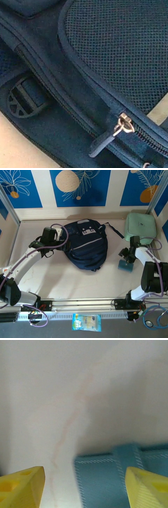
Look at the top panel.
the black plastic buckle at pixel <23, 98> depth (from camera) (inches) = 9
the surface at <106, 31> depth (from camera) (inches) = 8
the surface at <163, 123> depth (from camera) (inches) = 7
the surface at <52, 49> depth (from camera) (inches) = 9
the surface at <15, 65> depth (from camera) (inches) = 10
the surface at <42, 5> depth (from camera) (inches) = 9
